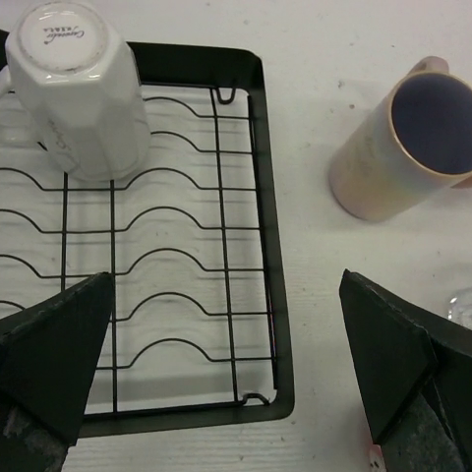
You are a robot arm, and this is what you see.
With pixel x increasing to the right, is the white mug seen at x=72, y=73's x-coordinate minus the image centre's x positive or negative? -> negative
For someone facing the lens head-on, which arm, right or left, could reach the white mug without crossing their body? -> right
